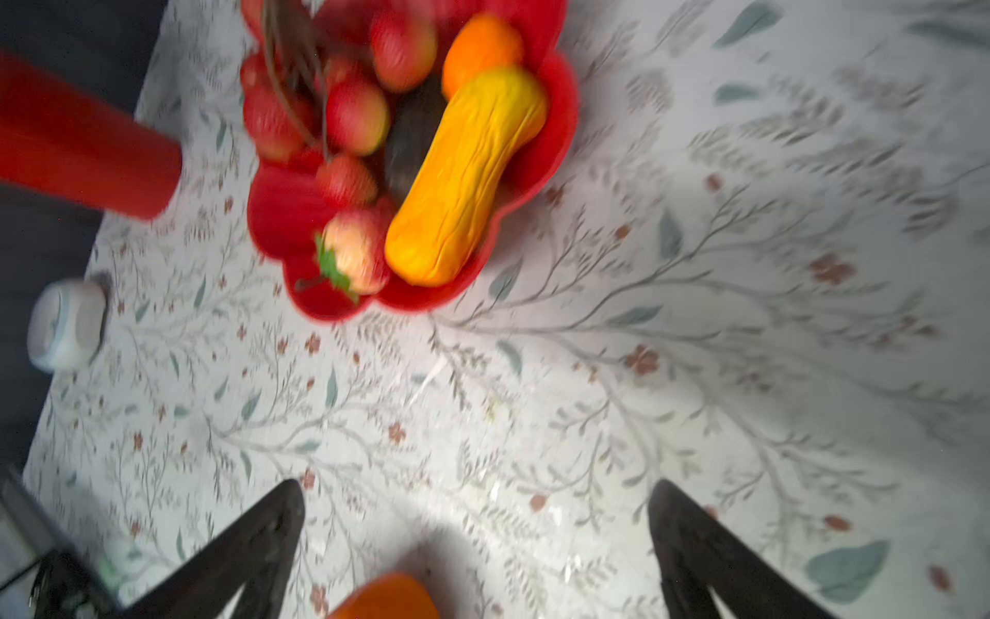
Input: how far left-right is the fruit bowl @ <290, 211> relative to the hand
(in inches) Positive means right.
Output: -5.7
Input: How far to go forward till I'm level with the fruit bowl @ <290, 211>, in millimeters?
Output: 214
